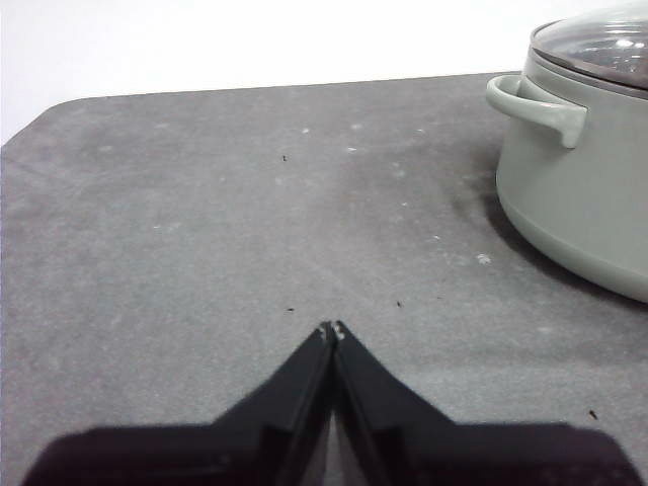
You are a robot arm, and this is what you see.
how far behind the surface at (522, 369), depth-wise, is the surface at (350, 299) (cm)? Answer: About 5.2 cm
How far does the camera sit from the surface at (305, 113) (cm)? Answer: About 62.4 cm
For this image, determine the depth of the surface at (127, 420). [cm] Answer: About 24.2 cm
